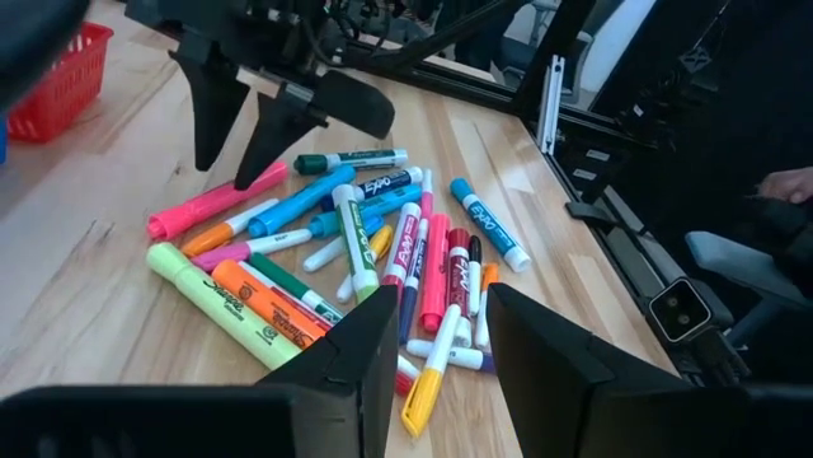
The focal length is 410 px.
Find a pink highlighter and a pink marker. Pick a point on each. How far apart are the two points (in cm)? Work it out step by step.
Pink highlighter: at (170, 222), depth ≈ 26.6 cm
Pink marker: at (263, 246), depth ≈ 28.4 cm
Gap in the image plane ≈ 5.7 cm
Depth gap = 28.4 - 26.6 = 1.8 cm
Distance = √(gap in the image plane² + depth gap²) = √(5.7² + 1.8²) = 6.0 cm
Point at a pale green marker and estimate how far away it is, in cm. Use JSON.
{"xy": [357, 243], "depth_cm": 28.8}
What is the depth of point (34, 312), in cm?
21.2
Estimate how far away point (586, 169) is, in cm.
75.0
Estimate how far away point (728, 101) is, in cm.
203.7
